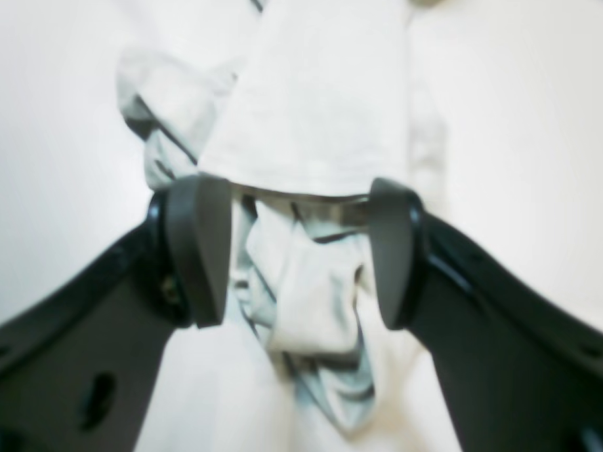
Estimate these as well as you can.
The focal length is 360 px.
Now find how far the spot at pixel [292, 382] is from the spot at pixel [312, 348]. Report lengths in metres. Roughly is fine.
roughly 0.03 m

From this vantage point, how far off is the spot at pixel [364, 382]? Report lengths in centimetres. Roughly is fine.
roughly 19 cm

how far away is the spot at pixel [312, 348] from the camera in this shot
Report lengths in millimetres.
roughly 178 mm

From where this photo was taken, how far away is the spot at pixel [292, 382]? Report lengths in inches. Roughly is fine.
roughly 8 in

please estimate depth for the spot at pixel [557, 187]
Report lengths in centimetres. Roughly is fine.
roughly 25 cm

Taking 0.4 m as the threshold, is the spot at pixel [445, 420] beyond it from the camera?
no

